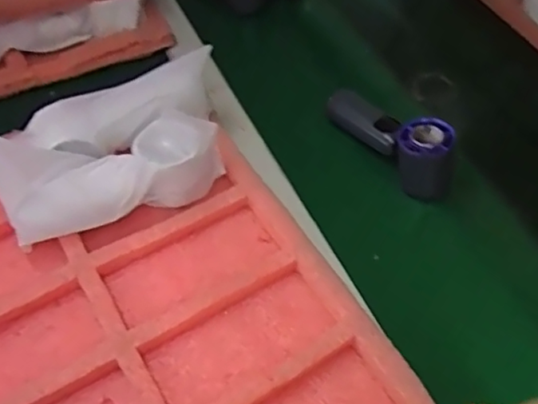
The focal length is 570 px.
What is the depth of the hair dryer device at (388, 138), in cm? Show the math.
Opposite edges: (327, 113), (454, 153)
True size: about 13.3 cm
Size in the image = sqrt((454 - 327)^2 + (153 - 113)^2) = 133 px
Depth = focal length * true size / size in the image = 570 * 13.3 / 133 = 57.0 cm
